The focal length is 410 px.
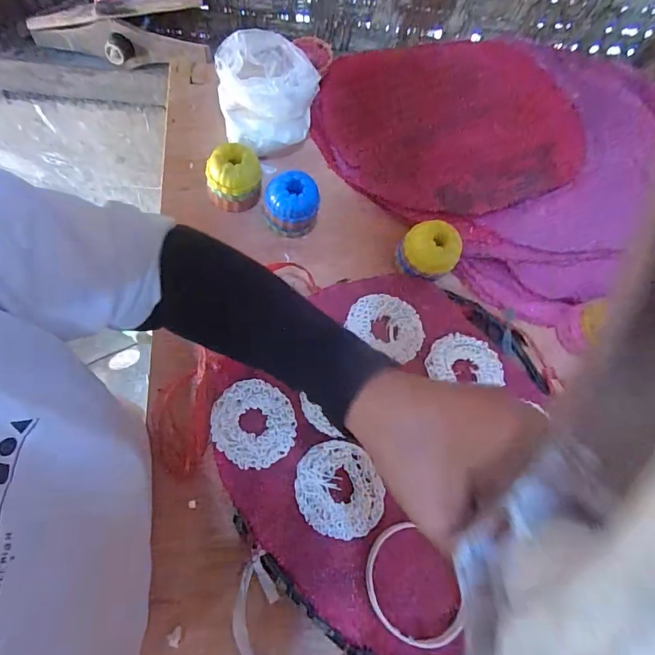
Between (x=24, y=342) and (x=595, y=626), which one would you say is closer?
(x=595, y=626)

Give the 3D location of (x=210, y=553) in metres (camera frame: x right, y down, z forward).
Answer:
(-0.106, 0.199, 0.361)

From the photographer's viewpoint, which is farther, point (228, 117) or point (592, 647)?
point (228, 117)

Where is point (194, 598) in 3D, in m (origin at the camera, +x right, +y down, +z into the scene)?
(-0.117, 0.231, 0.350)

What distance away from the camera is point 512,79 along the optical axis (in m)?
0.603

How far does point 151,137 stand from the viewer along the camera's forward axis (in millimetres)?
770

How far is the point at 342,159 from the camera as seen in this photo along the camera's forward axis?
20.43 inches

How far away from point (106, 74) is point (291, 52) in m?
0.403

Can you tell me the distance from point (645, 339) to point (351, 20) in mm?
800

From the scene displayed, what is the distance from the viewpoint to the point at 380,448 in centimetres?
20.5

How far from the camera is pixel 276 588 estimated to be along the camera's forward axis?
13.49 inches

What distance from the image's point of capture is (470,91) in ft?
1.867

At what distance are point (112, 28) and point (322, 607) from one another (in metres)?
0.819

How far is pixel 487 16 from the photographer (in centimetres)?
73.4

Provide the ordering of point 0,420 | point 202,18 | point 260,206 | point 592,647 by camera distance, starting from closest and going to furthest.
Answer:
point 592,647
point 0,420
point 260,206
point 202,18

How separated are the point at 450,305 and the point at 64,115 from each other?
2.509 feet

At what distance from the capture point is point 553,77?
620 mm

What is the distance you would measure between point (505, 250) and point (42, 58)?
2.636 feet

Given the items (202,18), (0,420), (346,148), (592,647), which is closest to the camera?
(592,647)

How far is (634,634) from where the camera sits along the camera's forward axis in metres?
0.113

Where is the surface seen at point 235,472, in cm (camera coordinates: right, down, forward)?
(-8.5, 12.8, 36.2)

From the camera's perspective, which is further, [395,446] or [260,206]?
[260,206]

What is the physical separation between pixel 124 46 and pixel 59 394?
0.660m
